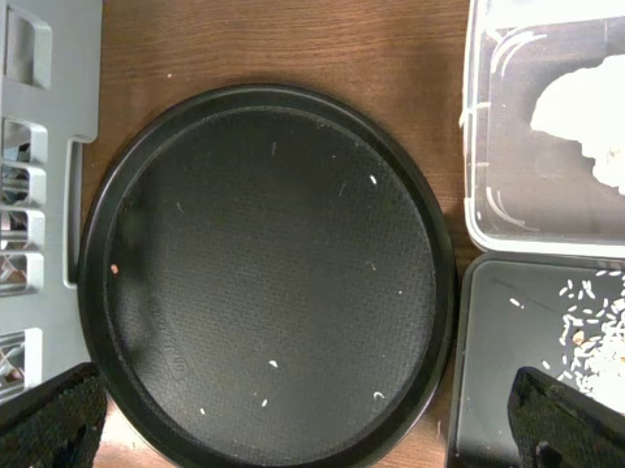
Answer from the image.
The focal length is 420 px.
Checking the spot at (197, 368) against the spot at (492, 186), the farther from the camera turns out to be the spot at (197, 368).
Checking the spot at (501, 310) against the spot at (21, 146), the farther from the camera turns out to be the spot at (21, 146).
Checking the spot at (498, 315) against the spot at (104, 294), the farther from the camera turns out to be the spot at (104, 294).
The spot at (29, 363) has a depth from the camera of 15.2 in.
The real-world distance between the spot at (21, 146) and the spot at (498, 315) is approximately 17.6 in.
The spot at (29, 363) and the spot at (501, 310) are 16.5 in apart.
